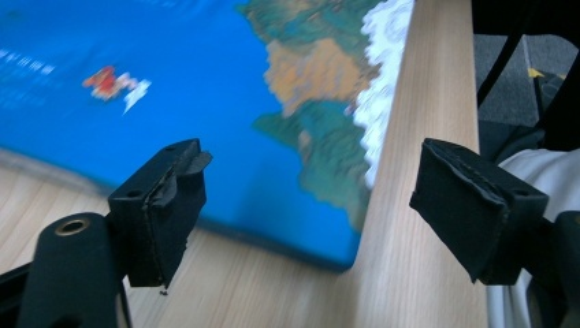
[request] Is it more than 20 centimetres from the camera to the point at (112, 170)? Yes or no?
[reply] No
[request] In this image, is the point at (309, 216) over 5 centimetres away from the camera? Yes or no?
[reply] Yes
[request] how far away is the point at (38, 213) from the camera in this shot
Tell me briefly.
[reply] Approximately 14.3 centimetres.
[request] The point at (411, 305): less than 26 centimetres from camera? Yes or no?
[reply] Yes
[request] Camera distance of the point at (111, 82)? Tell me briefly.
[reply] Looks like 14.9 centimetres.
